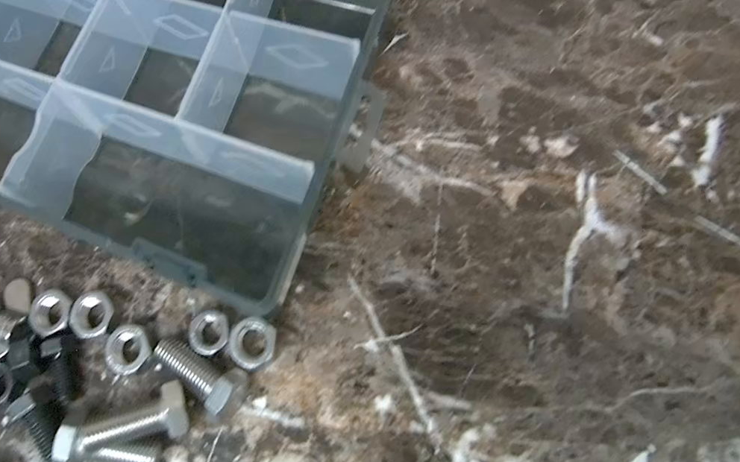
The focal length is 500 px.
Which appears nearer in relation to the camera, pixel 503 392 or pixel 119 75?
pixel 503 392

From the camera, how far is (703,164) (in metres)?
0.296

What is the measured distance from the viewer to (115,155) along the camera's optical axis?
0.287 m

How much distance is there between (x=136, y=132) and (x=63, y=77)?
1.80 inches

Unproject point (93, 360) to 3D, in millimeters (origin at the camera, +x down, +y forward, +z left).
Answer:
(67, 255, 152)

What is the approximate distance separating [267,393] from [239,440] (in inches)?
0.99

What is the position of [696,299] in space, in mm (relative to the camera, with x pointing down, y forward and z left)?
(30, 275, -151)

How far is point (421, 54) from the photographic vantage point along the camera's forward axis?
0.312 m

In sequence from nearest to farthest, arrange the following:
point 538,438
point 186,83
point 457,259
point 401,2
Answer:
point 538,438 < point 457,259 < point 186,83 < point 401,2

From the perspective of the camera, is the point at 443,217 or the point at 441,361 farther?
the point at 443,217

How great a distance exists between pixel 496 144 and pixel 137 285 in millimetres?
214

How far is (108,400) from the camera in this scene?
0.249 meters

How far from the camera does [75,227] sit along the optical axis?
8.82 inches

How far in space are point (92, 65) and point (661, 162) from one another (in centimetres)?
31.0

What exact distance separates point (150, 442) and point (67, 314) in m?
0.079

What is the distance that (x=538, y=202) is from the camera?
0.943ft

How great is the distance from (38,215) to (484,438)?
24.0cm

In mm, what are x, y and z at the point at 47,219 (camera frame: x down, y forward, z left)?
(-5, 226, 160)

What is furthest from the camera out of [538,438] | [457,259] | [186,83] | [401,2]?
[401,2]

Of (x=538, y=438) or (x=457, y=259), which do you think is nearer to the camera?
(x=538, y=438)

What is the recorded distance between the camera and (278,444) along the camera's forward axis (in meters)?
0.248

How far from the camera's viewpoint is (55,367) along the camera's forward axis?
240 millimetres

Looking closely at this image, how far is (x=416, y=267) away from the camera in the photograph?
0.275m
